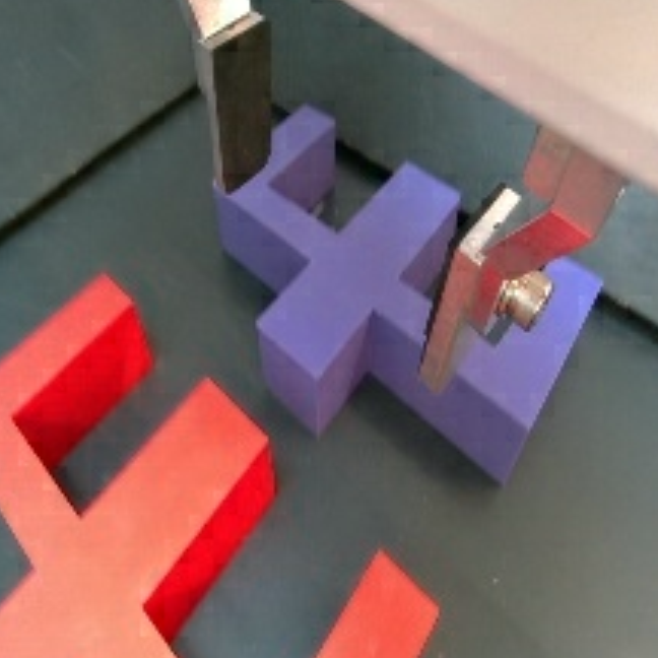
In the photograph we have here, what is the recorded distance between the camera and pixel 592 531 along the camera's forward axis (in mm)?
172

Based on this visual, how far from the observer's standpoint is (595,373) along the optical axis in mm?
207

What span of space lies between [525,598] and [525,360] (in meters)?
0.060

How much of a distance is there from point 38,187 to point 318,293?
0.172m

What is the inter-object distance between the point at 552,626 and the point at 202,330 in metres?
0.160

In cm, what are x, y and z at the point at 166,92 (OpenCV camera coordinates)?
(-10.3, -11.2, 29.7)

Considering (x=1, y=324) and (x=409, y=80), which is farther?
(x=409, y=80)

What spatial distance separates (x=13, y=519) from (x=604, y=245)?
244 millimetres

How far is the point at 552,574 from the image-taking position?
0.537ft

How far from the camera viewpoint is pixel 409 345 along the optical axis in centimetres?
17.9

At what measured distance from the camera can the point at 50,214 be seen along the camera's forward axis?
0.837 ft

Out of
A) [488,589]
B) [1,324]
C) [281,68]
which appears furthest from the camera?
[281,68]

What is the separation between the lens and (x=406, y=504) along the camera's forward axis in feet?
0.574

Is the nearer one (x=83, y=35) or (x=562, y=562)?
(x=562, y=562)

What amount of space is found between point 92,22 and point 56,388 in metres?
0.186

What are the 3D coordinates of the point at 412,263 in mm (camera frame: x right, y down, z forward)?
(34, -20, 199)

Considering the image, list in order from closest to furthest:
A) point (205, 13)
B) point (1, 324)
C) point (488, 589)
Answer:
point (205, 13) < point (488, 589) < point (1, 324)

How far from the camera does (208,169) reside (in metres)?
0.276

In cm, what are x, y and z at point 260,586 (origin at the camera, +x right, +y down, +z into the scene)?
(-2.3, 6.6, 15.9)

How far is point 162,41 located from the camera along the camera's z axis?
0.297m

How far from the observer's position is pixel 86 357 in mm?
173

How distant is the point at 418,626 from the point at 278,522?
62mm

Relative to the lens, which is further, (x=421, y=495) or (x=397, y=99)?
(x=397, y=99)
